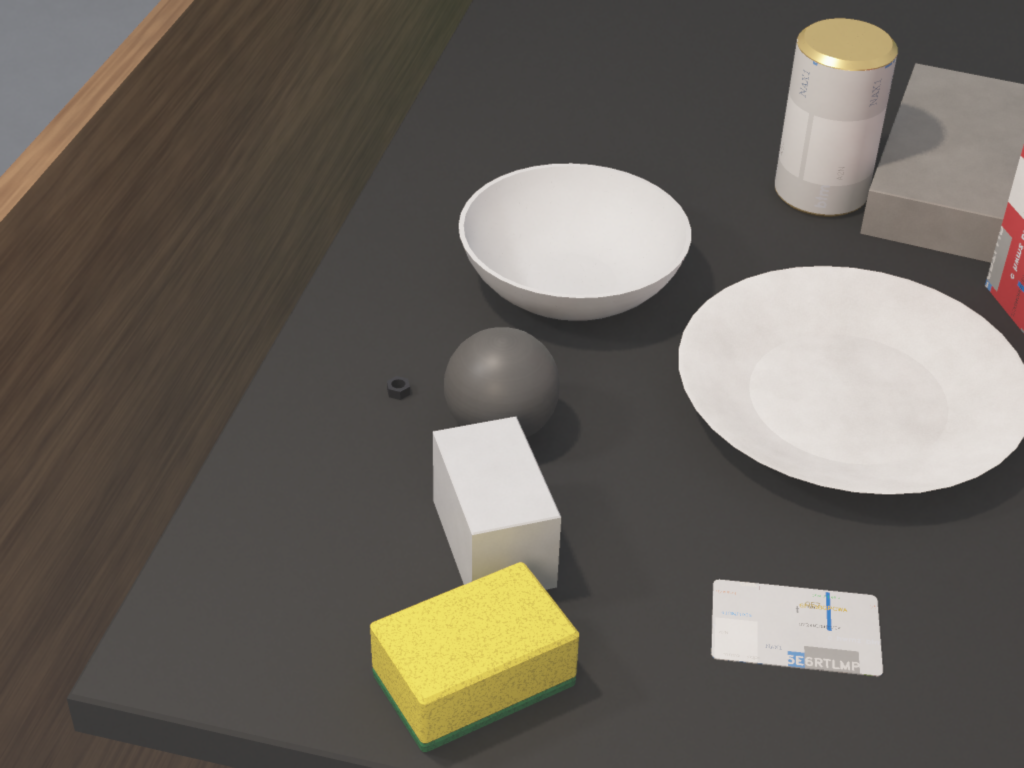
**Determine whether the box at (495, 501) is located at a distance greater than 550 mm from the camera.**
yes

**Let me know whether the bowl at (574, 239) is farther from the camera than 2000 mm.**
no

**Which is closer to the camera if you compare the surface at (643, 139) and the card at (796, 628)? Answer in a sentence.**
In the comparison between the surface at (643, 139) and the card at (796, 628), the closer to the camera is the card at (796, 628).

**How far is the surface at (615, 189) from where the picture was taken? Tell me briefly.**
The surface at (615, 189) is at a depth of 1059 mm.

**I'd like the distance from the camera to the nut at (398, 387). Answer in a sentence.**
From the viewpoint of this photo, the nut at (398, 387) is 953 mm away.

